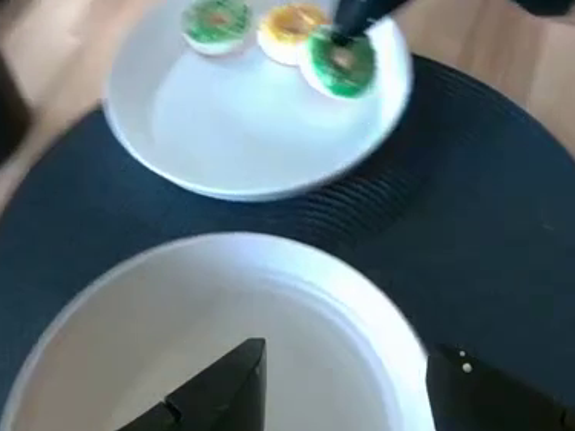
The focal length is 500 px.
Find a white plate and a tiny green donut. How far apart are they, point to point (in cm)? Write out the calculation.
White plate: at (221, 120), depth ≈ 32.7 cm
Tiny green donut: at (344, 63), depth ≈ 30.3 cm
Offset in the image plane ≈ 8.4 cm
Depth offset = 32.7 − 30.3 = 2.4 cm
Straight-line distance = √(offset in the image plane² + depth offset²) = √(8.4² + 2.4²) = 8.7 cm
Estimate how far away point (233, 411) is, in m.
0.074
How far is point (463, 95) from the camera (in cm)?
33.4
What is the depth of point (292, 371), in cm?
25.4
